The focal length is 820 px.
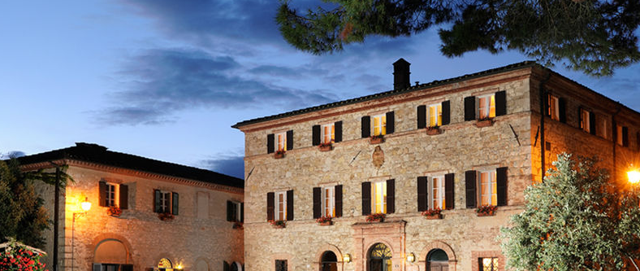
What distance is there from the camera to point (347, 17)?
498 inches

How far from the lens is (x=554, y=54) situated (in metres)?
13.7

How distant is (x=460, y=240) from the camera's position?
26.9 m

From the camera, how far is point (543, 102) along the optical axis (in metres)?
26.2

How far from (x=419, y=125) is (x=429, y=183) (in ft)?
6.74

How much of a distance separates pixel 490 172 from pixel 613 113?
23.6 ft

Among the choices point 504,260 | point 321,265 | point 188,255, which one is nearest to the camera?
point 504,260

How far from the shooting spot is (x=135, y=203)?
1347 inches

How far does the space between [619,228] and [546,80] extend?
820cm

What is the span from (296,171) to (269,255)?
140 inches

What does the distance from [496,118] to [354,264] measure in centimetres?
752

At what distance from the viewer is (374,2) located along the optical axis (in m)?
13.2

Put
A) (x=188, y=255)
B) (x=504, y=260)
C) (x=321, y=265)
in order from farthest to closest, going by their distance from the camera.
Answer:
(x=188, y=255)
(x=321, y=265)
(x=504, y=260)

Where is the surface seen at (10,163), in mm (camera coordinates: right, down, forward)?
(-11935, 1097, 31121)

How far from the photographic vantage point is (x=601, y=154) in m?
29.9

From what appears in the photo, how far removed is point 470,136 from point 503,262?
421 cm

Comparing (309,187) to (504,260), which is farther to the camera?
(309,187)

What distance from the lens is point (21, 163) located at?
110 feet

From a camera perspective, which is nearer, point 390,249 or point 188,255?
point 390,249

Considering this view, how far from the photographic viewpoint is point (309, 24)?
13.2m

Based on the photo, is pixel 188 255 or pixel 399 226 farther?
pixel 188 255

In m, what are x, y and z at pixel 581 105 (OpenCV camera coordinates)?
(9.20, -1.06, 29.05)

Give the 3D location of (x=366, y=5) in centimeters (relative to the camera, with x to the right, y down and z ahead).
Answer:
(67, -186, 1169)
